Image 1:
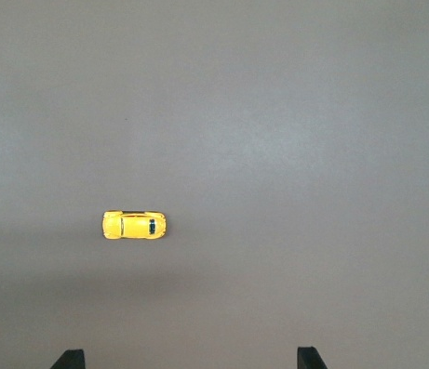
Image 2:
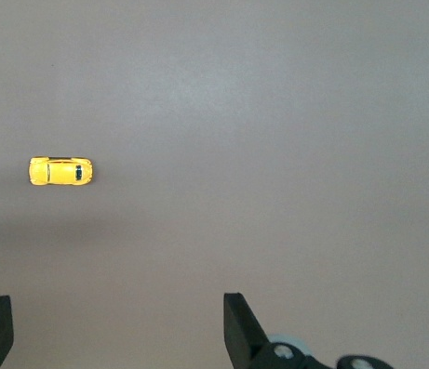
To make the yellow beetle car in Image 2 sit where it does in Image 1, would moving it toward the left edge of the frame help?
no

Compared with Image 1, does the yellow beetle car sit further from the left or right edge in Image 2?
right

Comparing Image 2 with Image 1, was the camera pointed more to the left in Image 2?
no

